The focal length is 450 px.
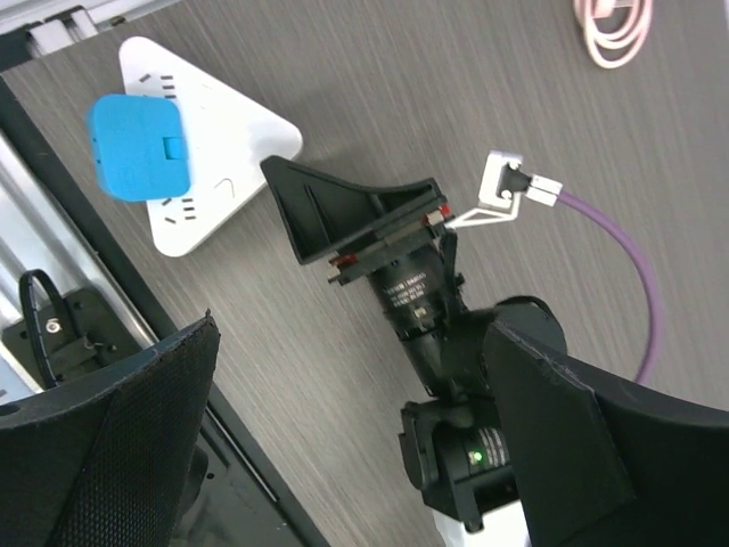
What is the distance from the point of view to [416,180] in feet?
1.367

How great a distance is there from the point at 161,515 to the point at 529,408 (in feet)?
0.303

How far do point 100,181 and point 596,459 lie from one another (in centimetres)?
29.3

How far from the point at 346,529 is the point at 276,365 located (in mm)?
197

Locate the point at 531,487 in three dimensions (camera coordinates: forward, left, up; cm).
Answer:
(11.1, -4.2, -5.3)

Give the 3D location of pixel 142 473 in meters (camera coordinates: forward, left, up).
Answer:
(0.094, 0.048, -0.042)

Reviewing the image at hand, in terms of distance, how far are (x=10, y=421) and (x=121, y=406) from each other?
0.019 meters

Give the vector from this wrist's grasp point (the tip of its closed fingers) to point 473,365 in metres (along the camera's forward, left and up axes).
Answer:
(0.108, -0.065, -0.033)

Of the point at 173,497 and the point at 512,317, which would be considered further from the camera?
the point at 512,317

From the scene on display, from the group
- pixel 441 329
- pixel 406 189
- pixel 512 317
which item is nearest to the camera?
pixel 512 317

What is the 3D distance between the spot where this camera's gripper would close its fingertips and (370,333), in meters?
0.280

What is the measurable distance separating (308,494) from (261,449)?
0.068 metres

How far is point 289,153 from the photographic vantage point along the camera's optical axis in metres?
0.326

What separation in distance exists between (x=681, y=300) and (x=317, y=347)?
18.93 inches

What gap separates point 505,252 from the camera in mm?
464

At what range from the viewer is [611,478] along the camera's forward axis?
0.077 meters

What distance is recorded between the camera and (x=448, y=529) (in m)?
0.305

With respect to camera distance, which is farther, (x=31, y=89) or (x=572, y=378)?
(x=31, y=89)

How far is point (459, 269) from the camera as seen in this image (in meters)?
0.449

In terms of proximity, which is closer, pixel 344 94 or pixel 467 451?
pixel 467 451

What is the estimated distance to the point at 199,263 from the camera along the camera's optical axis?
0.363m

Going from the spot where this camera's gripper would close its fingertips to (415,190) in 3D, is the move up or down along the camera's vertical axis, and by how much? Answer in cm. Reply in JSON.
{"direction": "up", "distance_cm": 7.1}

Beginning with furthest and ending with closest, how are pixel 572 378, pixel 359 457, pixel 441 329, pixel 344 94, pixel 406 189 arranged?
pixel 359 457 → pixel 344 94 → pixel 441 329 → pixel 406 189 → pixel 572 378

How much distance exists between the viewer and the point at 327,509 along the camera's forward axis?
1.451ft

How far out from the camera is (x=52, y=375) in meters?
0.336

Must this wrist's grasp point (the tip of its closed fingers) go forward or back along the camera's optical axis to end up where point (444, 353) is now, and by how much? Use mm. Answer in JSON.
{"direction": "forward", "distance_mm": 140}

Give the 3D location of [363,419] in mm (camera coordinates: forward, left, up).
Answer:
(440, 2, -142)
